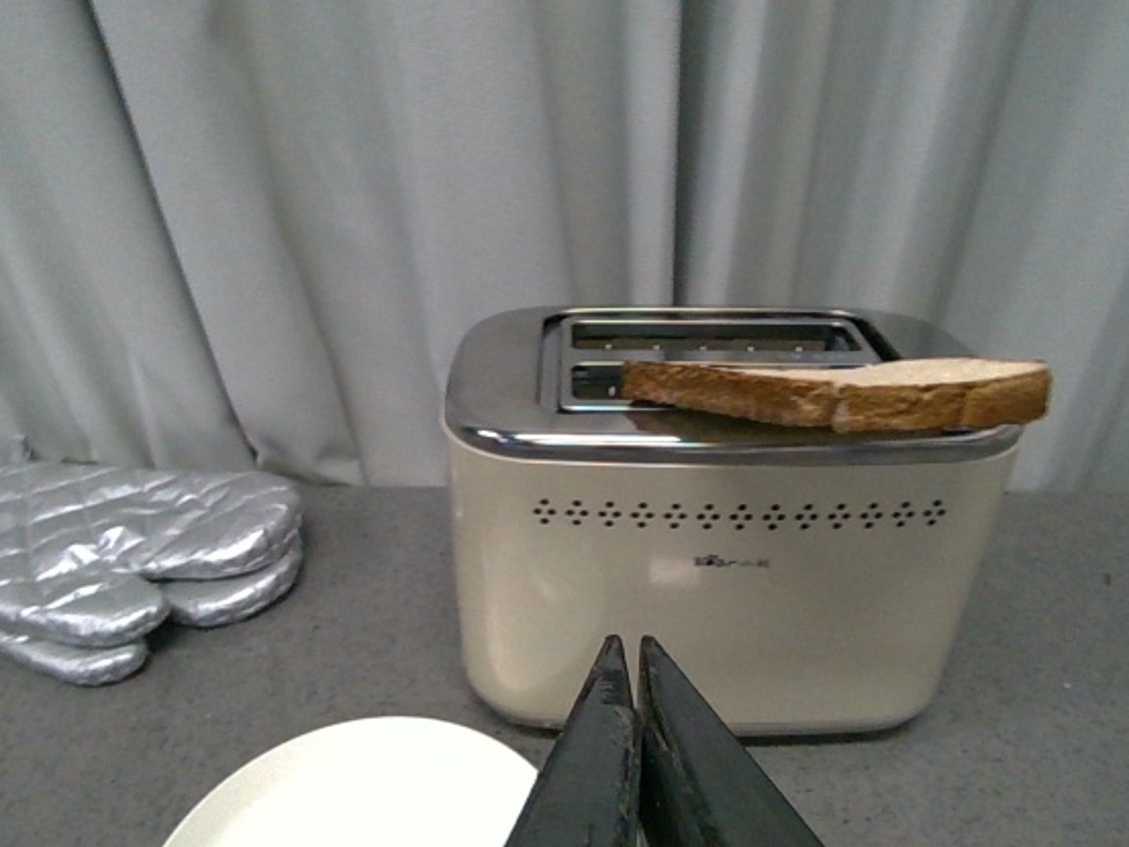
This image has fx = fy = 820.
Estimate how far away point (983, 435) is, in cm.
31.9
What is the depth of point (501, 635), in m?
0.385
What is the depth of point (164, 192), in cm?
49.1
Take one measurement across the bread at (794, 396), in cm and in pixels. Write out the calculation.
Real size ≈ 14.0 cm
Edges: (631, 399), (1050, 393)
Size in the image = sqrt((1050 - 631)^2 + (399 - 393)^2) = 419 px
